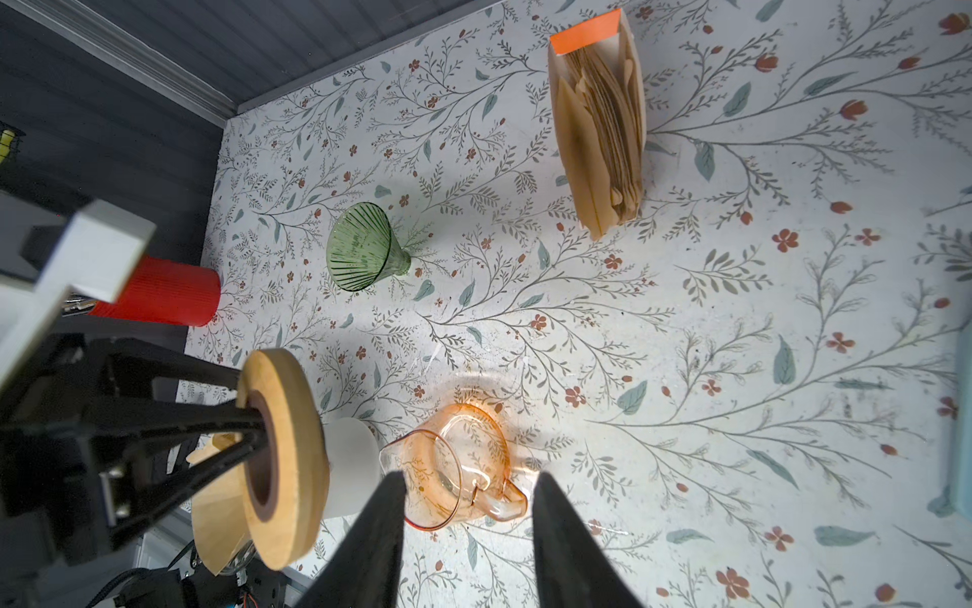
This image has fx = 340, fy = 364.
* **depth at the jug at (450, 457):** 0.375 metres
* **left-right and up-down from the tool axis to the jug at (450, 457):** left: 0.017 metres and down: 0.228 metres
